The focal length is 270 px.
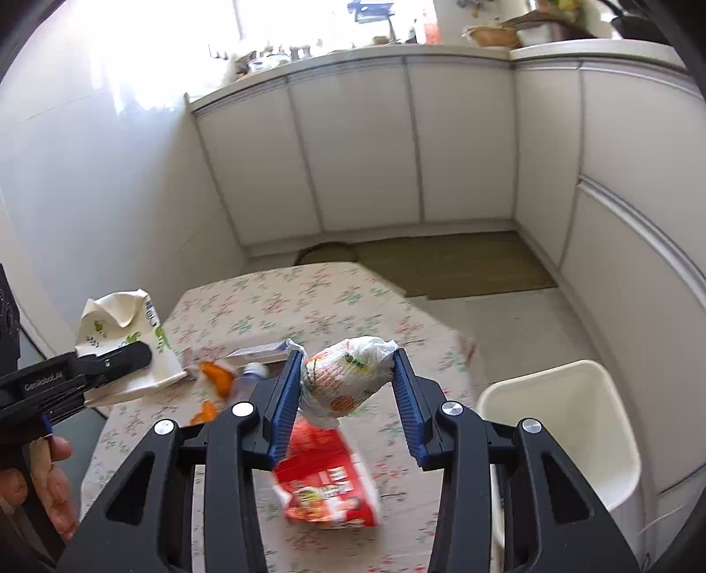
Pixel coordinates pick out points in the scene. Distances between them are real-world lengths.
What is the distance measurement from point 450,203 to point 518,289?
0.42m

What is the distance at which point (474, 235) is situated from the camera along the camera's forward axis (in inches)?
40.95

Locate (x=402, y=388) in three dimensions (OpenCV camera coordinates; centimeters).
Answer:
(2.0, 3.6, 9.4)

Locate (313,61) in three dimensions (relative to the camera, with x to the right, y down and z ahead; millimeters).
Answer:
(-111, -760, 654)

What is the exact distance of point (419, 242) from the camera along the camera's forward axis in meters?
1.06

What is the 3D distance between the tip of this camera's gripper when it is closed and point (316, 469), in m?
0.18

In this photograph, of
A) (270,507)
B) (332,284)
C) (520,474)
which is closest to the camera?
(520,474)

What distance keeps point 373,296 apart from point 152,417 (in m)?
0.44

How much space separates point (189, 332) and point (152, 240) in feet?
1.29

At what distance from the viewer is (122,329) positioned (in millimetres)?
145

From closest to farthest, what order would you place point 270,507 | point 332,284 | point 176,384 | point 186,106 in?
point 270,507, point 176,384, point 332,284, point 186,106

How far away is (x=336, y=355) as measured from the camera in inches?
4.32

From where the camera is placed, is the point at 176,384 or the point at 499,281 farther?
the point at 499,281

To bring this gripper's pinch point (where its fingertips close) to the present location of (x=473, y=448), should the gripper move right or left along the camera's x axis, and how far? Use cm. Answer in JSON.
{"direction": "right", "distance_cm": 3.0}

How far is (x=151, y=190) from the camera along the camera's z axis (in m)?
0.63

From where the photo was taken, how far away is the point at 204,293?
58.3 centimetres

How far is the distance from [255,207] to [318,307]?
75.6 cm

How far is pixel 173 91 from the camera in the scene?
2.066ft

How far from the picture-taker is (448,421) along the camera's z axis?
0.220ft

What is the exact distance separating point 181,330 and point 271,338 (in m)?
0.24

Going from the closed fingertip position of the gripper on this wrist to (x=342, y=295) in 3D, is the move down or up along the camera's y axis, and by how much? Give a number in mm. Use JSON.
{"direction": "up", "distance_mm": 30}

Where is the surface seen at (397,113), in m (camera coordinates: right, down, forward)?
(0.169, -0.604, 0.765)

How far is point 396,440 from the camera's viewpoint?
0.27 meters

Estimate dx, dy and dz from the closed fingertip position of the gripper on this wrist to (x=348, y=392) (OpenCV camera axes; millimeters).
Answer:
(-1, 4, -26)

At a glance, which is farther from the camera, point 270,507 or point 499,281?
point 499,281

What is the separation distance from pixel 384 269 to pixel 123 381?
0.90 metres
